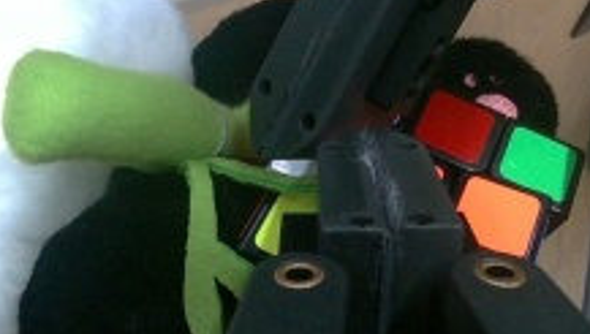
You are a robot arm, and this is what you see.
Depth-wise, of the spot at pixel 137,28 and the spot at pixel 295,36, the nearer is the spot at pixel 295,36.
A straight line from the spot at pixel 333,264 to the spot at pixel 278,42 would be 4.9 centimetres long.
Seen from the camera, the puzzle cube @ 496,169 lies at a depth of 10.4 centimetres.
Measured in 3D, the distance from the puzzle cube @ 496,169 to the spot at pixel 161,191 is 6.8 centimetres.
Looking through the camera, the spot at pixel 333,264 is about 6.8 centimetres away.
Relative to the camera, the spot at pixel 161,191 sits at a depth of 12.7 centimetres.
